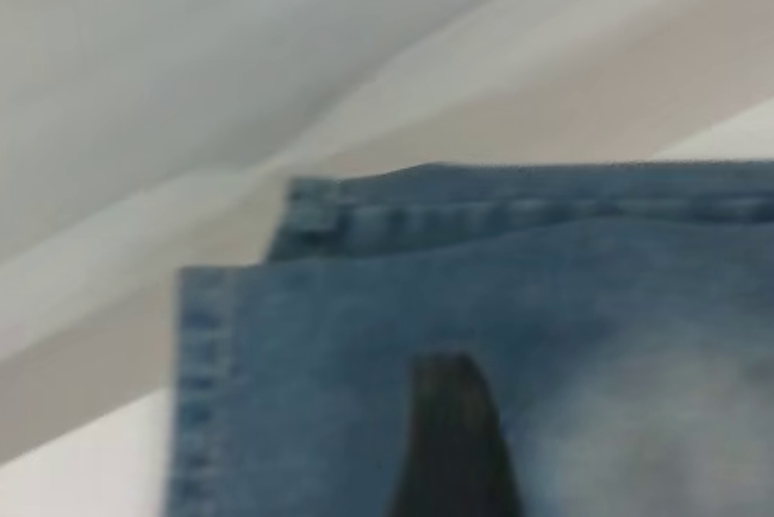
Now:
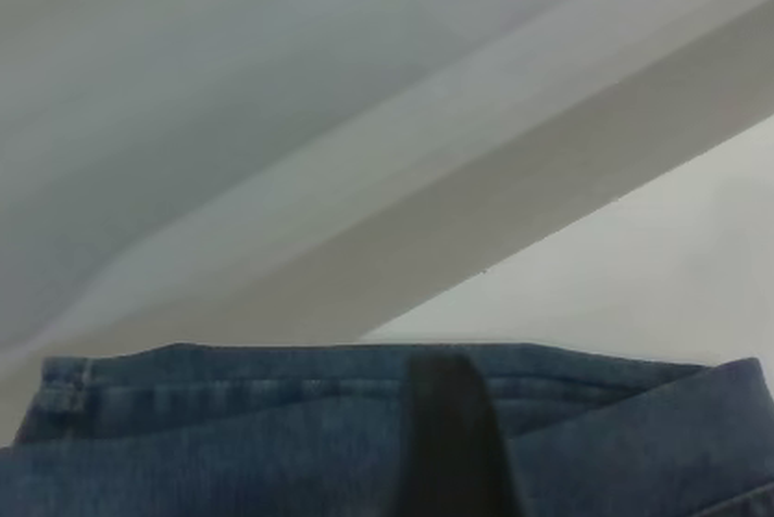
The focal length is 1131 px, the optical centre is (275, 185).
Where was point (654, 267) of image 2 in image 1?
out of view
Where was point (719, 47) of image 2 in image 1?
out of view
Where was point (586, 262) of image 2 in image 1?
out of view
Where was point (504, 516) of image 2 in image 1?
on the gripper
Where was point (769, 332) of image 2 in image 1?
out of view
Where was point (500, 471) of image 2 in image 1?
on the gripper
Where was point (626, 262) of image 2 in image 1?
out of view
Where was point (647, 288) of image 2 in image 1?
out of view
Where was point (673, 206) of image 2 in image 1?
out of view
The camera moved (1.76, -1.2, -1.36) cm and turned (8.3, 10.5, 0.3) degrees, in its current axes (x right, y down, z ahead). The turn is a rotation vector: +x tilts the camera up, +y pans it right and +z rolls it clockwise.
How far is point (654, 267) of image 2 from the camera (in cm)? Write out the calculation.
Same point in image 1: out of view, so can't triangulate
Estimated depth ~ 42.8 cm
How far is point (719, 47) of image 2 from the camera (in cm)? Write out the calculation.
Same point in image 1: out of view, so can't triangulate
Estimated depth ~ 47.8 cm
